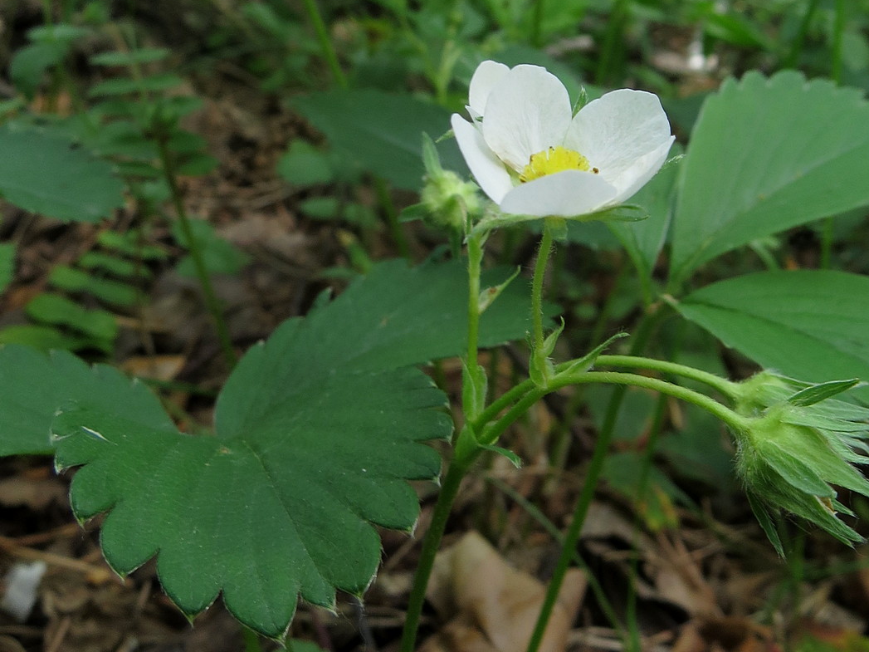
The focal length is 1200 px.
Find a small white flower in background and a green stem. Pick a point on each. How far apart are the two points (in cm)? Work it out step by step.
Small white flower in background: pixel (557, 144), depth ≈ 11.0 cm
Green stem: pixel (531, 645), depth ≈ 13.4 cm
Offset in the image plane ≈ 5.0 cm
Depth offset = 13.4 - 11.0 = 2.4 cm
Distance = √(offset in the image plane² + depth offset²) = √(5.0² + 2.4²) = 5.5 cm
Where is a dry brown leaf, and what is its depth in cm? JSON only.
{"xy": [501, 614], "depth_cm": 17.8}
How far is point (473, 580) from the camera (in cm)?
18.0
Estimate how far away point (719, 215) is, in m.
0.144
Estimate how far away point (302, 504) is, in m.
0.107
